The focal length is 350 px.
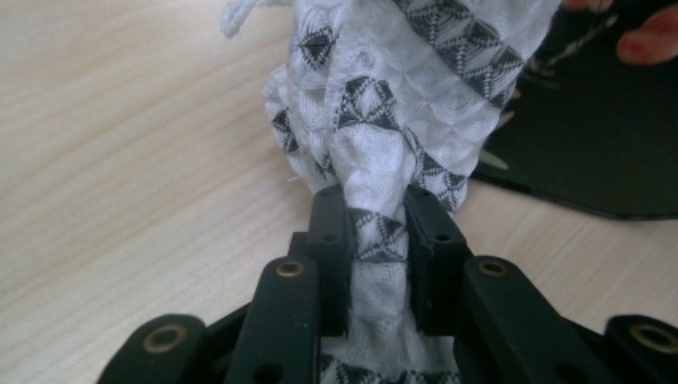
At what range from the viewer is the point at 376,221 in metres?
0.084

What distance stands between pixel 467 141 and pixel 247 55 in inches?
4.64

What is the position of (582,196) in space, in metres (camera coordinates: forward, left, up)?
(0.159, -0.112, -0.002)

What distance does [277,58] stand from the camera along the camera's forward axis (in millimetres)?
170

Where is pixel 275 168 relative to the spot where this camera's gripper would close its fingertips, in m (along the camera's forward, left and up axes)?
(0.037, 0.037, 0.018)

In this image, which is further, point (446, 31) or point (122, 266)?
point (122, 266)

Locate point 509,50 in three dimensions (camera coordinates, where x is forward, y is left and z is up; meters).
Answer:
(0.089, -0.044, 0.037)

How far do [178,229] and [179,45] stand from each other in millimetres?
91

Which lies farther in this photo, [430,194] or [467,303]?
[430,194]

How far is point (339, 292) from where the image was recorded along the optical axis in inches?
2.94

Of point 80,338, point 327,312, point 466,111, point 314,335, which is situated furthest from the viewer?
point 80,338

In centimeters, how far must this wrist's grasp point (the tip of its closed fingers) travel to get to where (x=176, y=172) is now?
8.4

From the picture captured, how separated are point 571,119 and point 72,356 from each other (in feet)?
0.773

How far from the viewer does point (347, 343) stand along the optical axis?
3.30 inches

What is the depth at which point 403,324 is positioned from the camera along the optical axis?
8.5 centimetres

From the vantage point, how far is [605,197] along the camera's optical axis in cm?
16.0

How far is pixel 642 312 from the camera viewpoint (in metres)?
0.147

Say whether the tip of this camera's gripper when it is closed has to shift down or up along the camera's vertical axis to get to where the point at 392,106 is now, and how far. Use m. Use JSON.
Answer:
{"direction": "up", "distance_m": 0.029}

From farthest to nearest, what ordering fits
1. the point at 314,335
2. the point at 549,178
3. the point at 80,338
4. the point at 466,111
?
1. the point at 549,178
2. the point at 80,338
3. the point at 466,111
4. the point at 314,335

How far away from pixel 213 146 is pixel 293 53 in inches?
2.86

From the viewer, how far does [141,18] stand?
6.63 inches

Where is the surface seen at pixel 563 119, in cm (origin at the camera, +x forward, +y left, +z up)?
(17.4, -11.4, 3.7)

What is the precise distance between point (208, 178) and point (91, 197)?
0.045 m

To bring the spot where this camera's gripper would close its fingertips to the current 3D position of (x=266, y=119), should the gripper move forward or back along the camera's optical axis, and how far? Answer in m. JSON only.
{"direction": "forward", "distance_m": 0.044}

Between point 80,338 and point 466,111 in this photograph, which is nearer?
point 466,111

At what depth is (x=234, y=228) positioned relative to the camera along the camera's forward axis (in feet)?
0.456

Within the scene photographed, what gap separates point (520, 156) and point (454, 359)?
0.384ft
